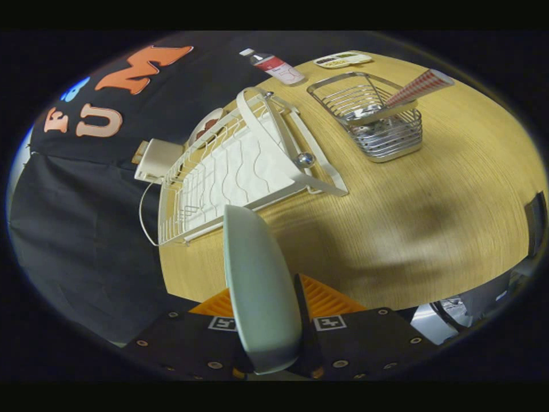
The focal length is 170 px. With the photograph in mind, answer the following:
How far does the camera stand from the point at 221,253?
12.33 inches

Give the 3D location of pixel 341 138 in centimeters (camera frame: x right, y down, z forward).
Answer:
(9.7, -9.9, 21.3)

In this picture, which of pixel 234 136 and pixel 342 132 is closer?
pixel 342 132

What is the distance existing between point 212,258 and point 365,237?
0.300 m

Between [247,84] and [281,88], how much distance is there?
0.264 m

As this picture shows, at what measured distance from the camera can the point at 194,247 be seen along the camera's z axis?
0.384 metres

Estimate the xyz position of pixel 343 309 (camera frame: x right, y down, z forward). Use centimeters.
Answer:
(4.4, 6.3, 8.1)

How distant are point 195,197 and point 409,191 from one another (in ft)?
1.528

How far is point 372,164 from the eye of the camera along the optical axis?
0.607 feet

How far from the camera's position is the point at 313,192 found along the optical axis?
22.8 cm

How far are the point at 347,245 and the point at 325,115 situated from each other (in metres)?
0.203

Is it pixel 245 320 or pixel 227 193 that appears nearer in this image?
pixel 245 320

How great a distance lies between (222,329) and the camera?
0.196 feet

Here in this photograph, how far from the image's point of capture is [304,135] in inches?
9.81

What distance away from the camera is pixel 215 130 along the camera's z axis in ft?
1.102

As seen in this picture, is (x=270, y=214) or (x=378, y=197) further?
(x=270, y=214)

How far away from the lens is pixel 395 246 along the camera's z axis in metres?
0.150
